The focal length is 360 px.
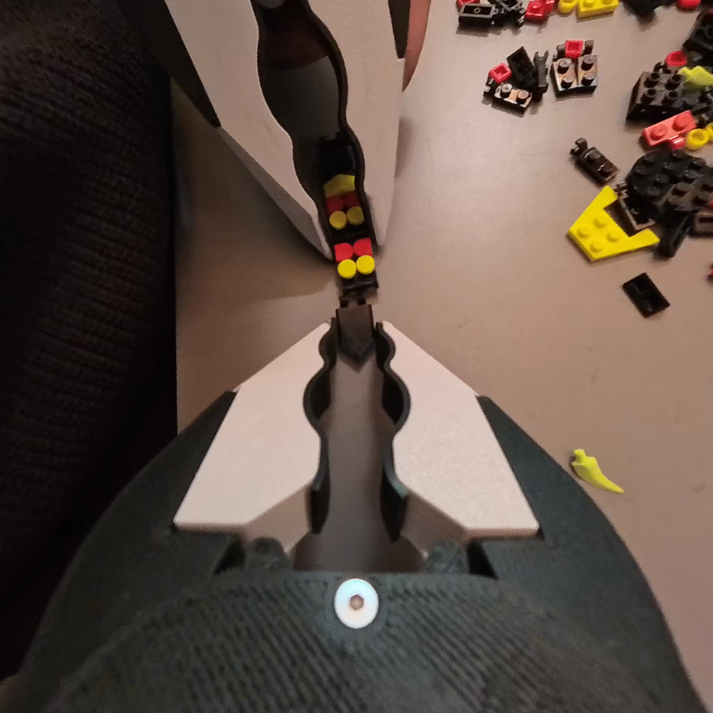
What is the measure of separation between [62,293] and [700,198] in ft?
0.810

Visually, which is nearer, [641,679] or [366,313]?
[641,679]

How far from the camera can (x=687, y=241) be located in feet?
0.473

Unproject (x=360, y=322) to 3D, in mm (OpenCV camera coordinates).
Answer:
(1, -14, 153)

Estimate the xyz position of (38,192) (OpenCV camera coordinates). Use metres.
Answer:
(-0.110, -0.057, 0.124)

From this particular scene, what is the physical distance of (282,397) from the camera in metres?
0.093

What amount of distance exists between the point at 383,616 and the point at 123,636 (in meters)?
0.034

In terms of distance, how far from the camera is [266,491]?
2.73 inches

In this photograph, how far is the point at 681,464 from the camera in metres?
0.130

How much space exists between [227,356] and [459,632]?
145 millimetres

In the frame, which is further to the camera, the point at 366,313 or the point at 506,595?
the point at 366,313

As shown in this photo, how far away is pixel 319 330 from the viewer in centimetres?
12.3

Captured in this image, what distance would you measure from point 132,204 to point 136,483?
0.131 meters

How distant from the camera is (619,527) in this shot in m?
0.130

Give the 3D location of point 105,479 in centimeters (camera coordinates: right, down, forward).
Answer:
(-11.7, 5.7, 16.7)

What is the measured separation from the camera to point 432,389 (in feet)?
0.314

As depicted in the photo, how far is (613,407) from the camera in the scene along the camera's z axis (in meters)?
0.138

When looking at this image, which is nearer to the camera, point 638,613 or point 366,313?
point 638,613

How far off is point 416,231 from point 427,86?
0.078 metres

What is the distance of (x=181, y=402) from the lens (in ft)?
0.542

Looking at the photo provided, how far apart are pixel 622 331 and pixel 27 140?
223mm
